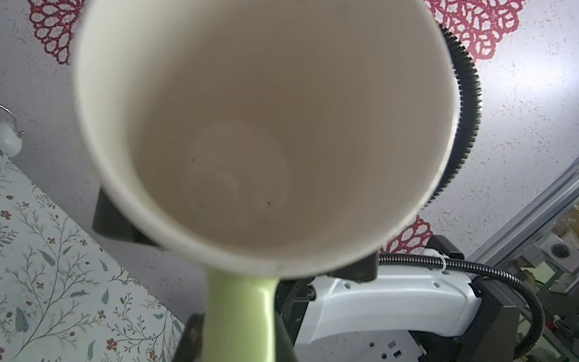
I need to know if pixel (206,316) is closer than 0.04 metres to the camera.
no
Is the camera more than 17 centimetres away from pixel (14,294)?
yes
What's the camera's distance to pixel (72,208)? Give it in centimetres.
Roughly 67.2 centimetres.
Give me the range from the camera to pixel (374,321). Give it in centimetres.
The depth is 33.8 centimetres.
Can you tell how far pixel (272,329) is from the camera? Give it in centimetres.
Around 7.5 centimetres.
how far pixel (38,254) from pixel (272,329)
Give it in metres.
Roughly 0.570 metres.
